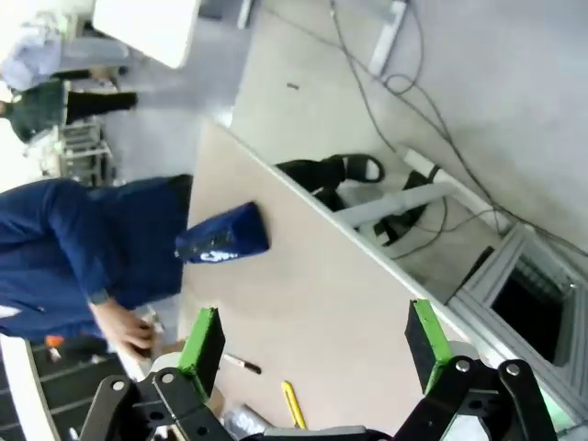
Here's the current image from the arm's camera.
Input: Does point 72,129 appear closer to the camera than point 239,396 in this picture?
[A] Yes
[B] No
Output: B
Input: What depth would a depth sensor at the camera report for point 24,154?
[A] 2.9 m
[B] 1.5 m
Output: A
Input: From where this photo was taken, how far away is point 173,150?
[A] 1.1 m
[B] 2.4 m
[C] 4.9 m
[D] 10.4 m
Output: B
